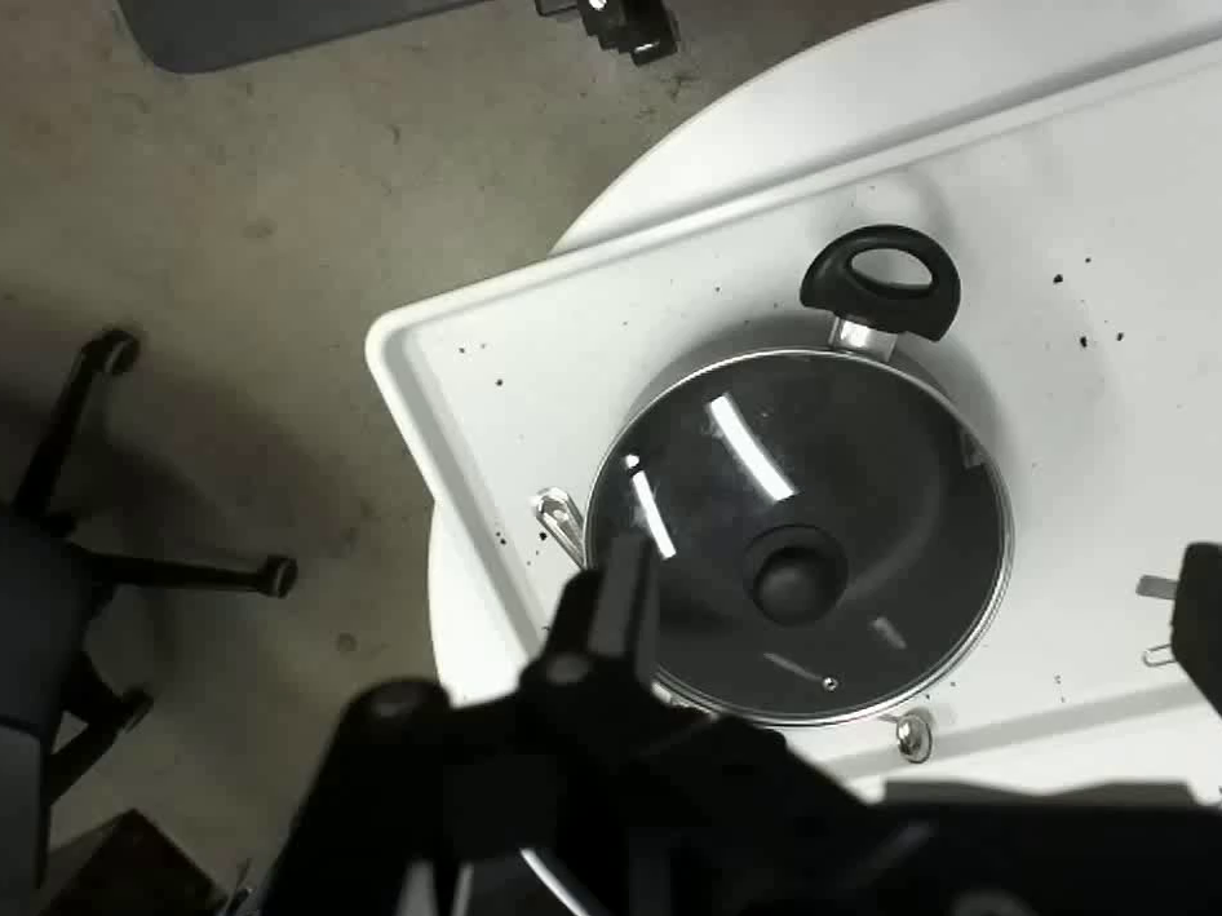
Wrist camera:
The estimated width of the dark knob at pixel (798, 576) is 4.3 centimeters.
